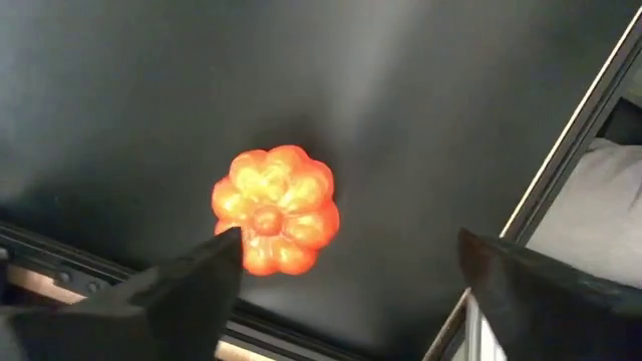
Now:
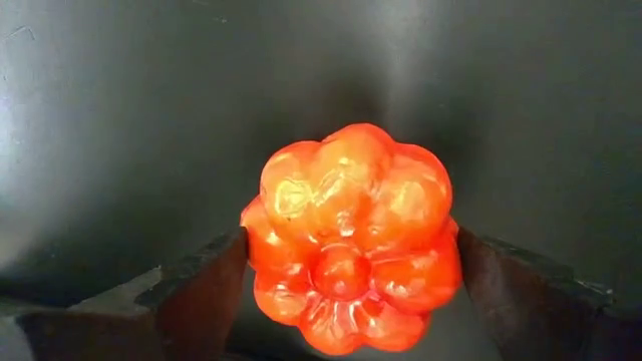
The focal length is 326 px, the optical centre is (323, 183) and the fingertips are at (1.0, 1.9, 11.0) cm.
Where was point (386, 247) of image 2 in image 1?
[294, 209]
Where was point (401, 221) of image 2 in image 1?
[304, 197]
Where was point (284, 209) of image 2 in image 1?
[241, 183]
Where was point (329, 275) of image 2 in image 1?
[260, 221]
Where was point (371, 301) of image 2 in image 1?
[282, 238]
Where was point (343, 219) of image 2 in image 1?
[273, 192]
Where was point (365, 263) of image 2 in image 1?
[281, 216]
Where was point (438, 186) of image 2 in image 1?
[325, 182]
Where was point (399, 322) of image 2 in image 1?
[297, 252]
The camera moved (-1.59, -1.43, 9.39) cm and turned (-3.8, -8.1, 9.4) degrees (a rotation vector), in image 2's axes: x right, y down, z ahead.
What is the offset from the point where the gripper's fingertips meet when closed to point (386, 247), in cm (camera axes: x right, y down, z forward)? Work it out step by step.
In image 1: (294, 209)
Lens distortion: small
With the camera's turn undone = (294, 209) rotated by (3.8, 8.1, -9.4) degrees = (343, 188)
Parallax in y = 188 - 247 = -59 px
Pixels from centre = 188 - 183 = 5 px
Depth = (focal length · move down - pixels from centre · move ahead) / parallax = (326 · (-1.43) - 5 · 9.39) / (-59) = (-466.18 - 46.95) / (-59) = -513.13 / (-59) = 8.7 cm
Right of the camera = (x - centre x) · depth / focal length = (386 - 323) · 8.7 / 326 = 1.7 cm
Down from the camera = (y - centre y) · depth / focal length = (247 - 183) · 8.7 / 326 = 1.7 cm
Offset = (right, down, depth) - fingertips = (1.7, 1.7, 8.7) - (1.0, 1.9, 11.0) = (0.7, -0.2, -2.3) cm
Between the fingers? yes
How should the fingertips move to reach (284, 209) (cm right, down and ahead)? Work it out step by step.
In image 1: (241, 183)
Lens distortion: small
With the camera's turn undone = (241, 183) rotated by (3.8, 8.1, -9.4) degrees = (288, 171)
Parallax in y = 171 - 209 = -38 px
Pixels from centre = 171 - 183 = -12 px
Depth = (focal length · move down - pixels from centre · move ahead) / parallax = (326 · (-1.43) - (-12) · 9.39) / (-38) = (-466.18 - (-112.68)) / (-38) = -353.5 / (-38) = 9.3 cm
Right of the camera = (x - centre x) · depth / focal length = (284 - 323) · 9.3 / 326 = -1.1 cm
Down from the camera = (y - centre y) · depth / focal length = (209 - 183) · 9.3 / 326 = 0.7 cm
Offset = (right, down, depth) - fingertips = (-1.1, 0.7, 9.3) - (1.0, 1.9, 11.0) = (-2.1, -1.2, -1.7) cm
Between the fingers? maybe
